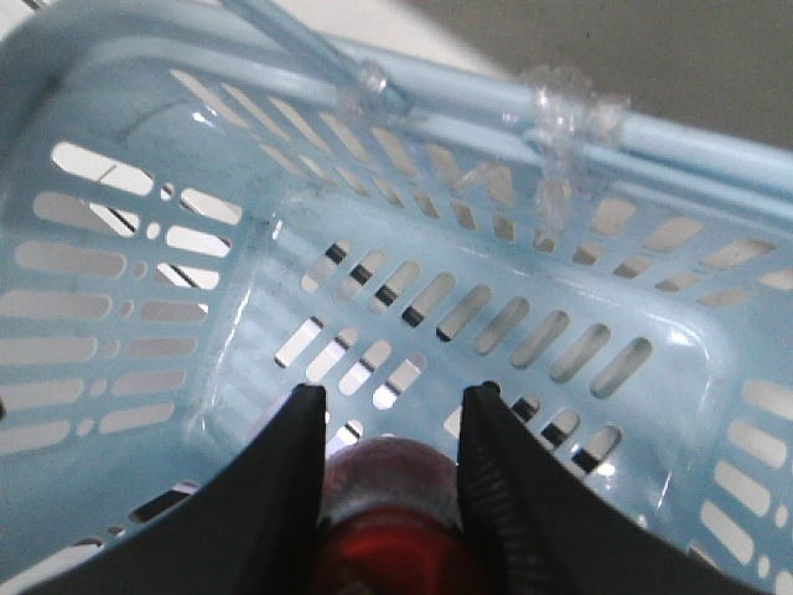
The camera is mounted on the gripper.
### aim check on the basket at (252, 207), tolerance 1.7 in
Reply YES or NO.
NO

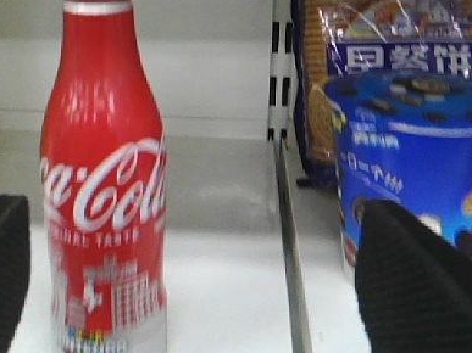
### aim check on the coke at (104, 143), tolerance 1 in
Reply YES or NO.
NO

